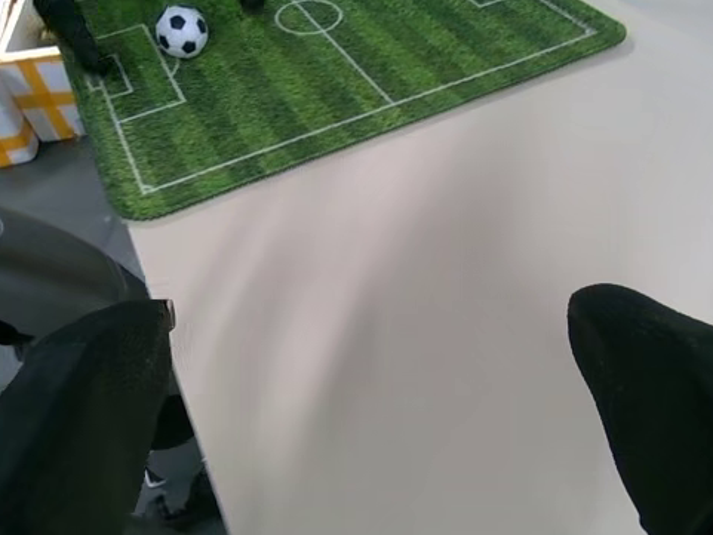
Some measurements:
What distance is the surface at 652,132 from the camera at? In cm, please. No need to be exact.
23 centimetres
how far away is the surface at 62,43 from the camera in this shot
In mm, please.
281 millimetres
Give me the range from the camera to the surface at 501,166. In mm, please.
225 millimetres
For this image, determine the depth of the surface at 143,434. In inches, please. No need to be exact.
3 inches
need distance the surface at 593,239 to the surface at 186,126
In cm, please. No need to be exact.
17 centimetres
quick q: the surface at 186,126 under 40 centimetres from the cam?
Yep
